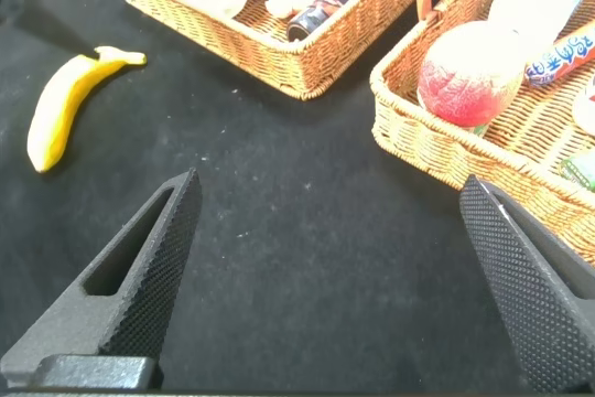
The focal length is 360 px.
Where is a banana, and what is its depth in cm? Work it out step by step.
Location: (64, 104)
Endpoints: (27, 150), (117, 48)
Size in pixels = sqrt((117 - 27)^2 + (150 - 48)^2) = 136 px
Actual size: about 16.3 cm
Distance from the camera = focal length * actual size / size in pixels = 360 * 16.3 / 136 = 43.1 cm
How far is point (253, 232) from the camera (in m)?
0.317
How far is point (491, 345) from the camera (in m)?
0.240
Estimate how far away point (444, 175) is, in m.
0.296
